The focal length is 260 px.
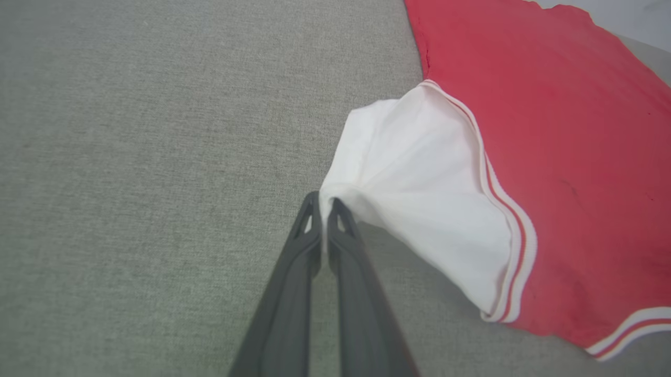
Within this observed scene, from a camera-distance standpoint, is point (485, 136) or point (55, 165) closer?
point (55, 165)

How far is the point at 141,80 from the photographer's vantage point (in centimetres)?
17.2

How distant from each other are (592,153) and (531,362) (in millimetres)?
175

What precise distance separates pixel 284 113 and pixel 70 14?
0.737ft

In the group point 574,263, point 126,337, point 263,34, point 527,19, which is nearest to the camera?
point 126,337

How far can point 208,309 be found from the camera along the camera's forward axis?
12.2 cm

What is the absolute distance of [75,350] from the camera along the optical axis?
0.107 m

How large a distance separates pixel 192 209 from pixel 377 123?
0.118 metres

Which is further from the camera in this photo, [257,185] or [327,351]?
[257,185]

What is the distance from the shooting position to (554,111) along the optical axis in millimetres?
221

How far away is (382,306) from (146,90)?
19.8cm

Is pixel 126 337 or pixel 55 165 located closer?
pixel 126 337

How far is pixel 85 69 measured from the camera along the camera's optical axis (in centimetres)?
17.2

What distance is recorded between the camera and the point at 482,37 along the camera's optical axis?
0.258 m

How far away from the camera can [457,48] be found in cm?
24.2

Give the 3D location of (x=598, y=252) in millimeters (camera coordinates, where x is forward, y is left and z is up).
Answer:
(165, -179, -50)

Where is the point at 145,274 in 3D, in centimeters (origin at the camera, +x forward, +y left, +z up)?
(12.4, 9.4, -4.7)

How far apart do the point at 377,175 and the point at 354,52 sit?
0.433ft

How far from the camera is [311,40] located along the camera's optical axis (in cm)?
21.7

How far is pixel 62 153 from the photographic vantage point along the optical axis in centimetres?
14.1

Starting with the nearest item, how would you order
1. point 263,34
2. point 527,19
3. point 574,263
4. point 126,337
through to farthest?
point 126,337 → point 574,263 → point 263,34 → point 527,19

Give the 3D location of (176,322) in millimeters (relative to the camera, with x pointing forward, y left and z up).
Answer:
(118, 75, -68)

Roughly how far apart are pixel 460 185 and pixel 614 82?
258 mm
